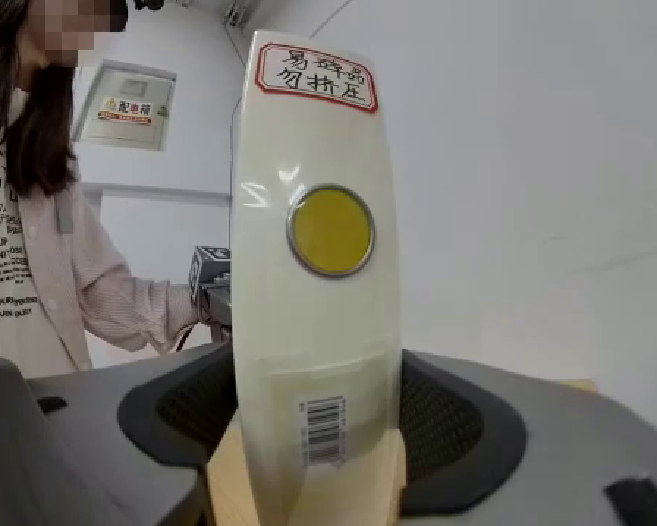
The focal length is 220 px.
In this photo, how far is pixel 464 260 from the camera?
481mm

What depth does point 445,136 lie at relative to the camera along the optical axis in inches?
17.89

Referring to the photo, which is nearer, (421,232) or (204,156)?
(421,232)

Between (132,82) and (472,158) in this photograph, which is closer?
(472,158)

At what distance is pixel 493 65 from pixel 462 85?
9.4 cm

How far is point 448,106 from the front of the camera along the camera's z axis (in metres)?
0.430

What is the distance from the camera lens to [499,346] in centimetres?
44.3

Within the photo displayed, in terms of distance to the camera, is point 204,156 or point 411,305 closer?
point 411,305

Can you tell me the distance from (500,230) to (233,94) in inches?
54.91

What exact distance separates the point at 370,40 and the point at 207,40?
3.678 feet

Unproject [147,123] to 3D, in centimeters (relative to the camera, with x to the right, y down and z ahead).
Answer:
(-85.3, -63.0, 72.2)

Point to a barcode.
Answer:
(321, 428)

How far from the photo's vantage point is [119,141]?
25.69 inches

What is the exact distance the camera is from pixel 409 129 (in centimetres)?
50.8

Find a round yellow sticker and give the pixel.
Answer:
[330,232]

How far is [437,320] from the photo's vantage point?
542mm

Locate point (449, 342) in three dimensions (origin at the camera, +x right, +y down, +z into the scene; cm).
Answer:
(30.9, 20.9, 52.9)

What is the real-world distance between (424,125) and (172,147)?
3.479 ft

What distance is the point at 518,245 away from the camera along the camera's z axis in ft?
1.291

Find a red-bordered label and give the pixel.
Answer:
[316,73]
